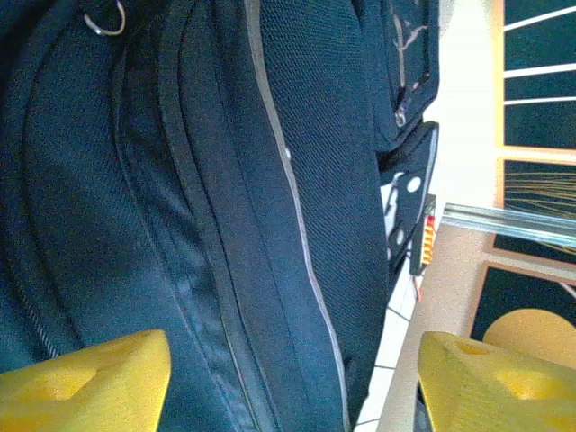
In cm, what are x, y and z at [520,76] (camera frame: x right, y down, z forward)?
(28.7, -17.4, 43.2)

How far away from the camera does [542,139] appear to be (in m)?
0.520

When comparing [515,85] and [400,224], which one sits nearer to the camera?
[400,224]

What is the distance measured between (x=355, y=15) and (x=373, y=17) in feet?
0.082

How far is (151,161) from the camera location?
0.115 meters

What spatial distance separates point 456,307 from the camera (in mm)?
763

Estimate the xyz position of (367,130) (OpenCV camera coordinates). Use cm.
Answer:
(4.9, -5.3, 21.3)

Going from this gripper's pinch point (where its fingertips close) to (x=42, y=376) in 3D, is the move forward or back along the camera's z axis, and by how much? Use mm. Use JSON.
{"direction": "back", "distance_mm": 26}

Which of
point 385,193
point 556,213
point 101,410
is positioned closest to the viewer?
point 101,410

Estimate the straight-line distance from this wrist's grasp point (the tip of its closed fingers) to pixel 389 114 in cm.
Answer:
19.7

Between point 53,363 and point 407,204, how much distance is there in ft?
0.902

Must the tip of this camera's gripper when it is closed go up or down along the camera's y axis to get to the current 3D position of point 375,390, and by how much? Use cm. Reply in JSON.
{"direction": "down", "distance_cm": 28.1}

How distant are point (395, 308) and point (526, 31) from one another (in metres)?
0.454

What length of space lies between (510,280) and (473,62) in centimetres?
50.4

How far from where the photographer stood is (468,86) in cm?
48.0

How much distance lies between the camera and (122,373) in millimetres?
68

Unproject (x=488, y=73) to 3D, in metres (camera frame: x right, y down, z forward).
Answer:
(0.255, -0.183, 0.445)

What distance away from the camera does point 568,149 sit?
1.703ft

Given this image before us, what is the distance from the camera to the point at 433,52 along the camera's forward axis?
31.1 centimetres

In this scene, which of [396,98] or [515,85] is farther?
[515,85]

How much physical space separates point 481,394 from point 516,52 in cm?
46.4

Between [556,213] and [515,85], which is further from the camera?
[556,213]

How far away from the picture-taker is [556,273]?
2.329 feet

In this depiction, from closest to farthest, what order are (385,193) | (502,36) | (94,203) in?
(94,203), (385,193), (502,36)

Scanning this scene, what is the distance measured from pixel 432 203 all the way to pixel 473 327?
29.9cm

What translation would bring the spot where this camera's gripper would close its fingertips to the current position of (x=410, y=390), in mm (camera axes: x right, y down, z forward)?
(258, 324, 642)

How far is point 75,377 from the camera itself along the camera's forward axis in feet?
0.233
